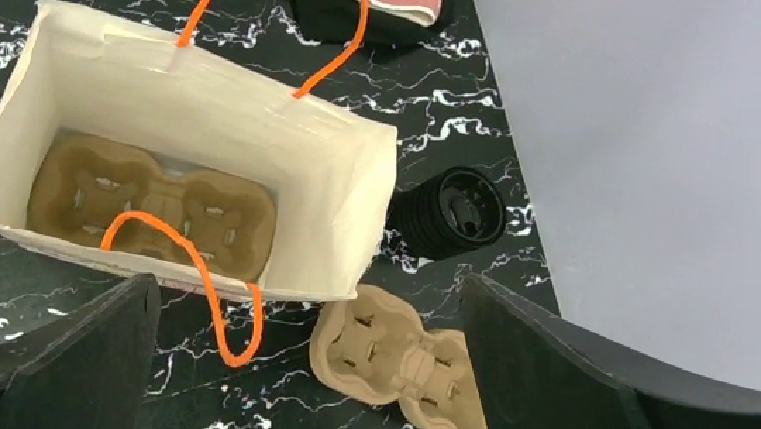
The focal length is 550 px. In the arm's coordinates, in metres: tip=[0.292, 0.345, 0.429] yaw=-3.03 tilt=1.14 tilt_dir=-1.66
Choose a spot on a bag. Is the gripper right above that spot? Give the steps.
Bag: at (95, 72)
Where the gripper would land: (143, 324)
Gap right in the image ≈ -0.060 m
Gap up in the image ≈ 0.156 m
Image right, in the arm's axes = (cos(yaw), sin(yaw)) = (cos(-3.03), sin(-3.03)) = (-0.994, -0.111)
Image up, in the arm's axes = (-sin(yaw), cos(yaw)) = (0.111, -0.994)
Move = gap right × image right + gap up × image up = -0.060 × (-0.994, -0.111) + 0.156 × (0.111, -0.994) = (0.077, -0.148) m
Goal = tip + move = (0.292, 0.345) + (0.077, -0.148) = (0.369, 0.197) m
Length of the move = √(0.077² + (-0.148)²) = 0.167 m
Lined up (within 0.02 m)? 0.167 ≥ 0.02, so no
